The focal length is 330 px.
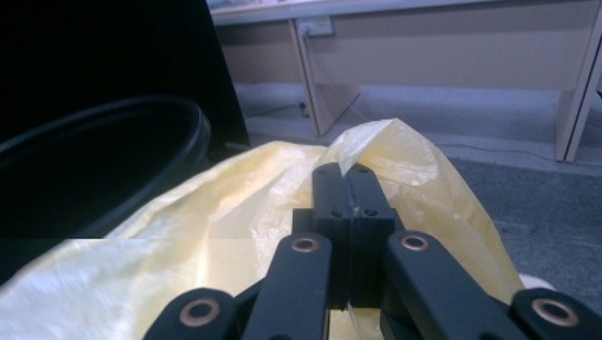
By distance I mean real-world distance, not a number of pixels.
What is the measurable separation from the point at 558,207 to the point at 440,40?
78.8 cm

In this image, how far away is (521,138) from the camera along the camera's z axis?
1564 mm

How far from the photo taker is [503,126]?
1668 millimetres

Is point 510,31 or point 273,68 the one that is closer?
point 510,31

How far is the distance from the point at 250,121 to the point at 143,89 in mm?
960

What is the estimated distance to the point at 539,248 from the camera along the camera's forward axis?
1095 millimetres

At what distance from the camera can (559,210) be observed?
47.02 inches

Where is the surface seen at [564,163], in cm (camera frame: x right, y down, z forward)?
(111.8, -2.9, 137.5)

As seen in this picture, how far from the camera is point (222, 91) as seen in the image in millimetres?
1575

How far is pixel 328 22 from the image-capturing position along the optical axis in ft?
4.998

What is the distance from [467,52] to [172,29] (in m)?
1.225

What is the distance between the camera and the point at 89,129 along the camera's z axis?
0.374m

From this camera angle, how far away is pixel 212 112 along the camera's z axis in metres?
1.635

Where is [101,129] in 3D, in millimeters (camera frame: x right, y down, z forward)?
(-223, -46, 377)

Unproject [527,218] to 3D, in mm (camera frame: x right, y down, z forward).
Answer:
(833, 178, 1199)

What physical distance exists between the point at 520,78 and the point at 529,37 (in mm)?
164

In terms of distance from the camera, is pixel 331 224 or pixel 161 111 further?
pixel 161 111

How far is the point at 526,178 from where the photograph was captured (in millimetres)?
1352

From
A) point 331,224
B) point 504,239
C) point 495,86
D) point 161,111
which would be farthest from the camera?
point 495,86

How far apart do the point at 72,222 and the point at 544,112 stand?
6.690 feet

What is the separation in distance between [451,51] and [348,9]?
1.554 feet

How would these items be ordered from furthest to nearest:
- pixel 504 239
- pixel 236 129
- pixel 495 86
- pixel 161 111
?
pixel 236 129
pixel 495 86
pixel 504 239
pixel 161 111

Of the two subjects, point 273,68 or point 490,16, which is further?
point 273,68
